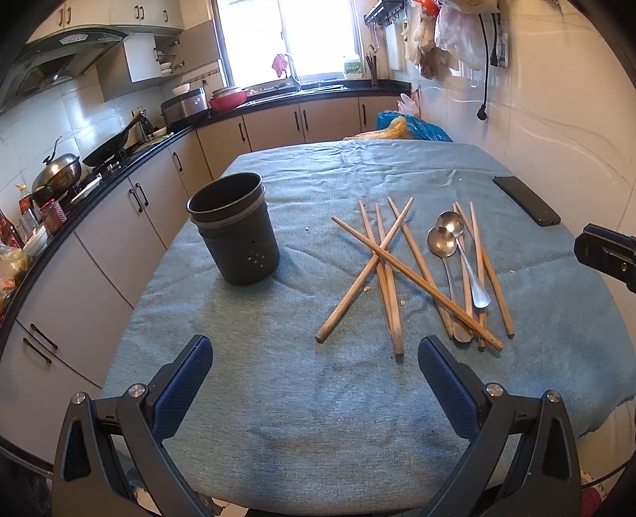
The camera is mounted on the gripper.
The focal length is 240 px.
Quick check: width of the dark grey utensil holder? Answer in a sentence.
A grasp on the dark grey utensil holder requires a jaw opening of about 7 centimeters.
